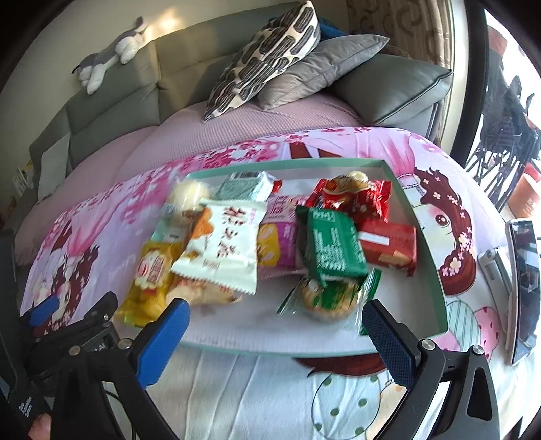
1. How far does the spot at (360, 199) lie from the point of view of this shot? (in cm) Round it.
Around 17 centimetres.
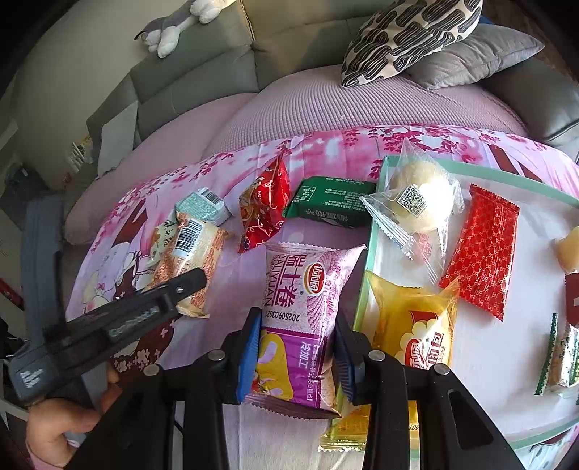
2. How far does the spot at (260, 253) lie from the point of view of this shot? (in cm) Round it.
Around 20 centimetres.
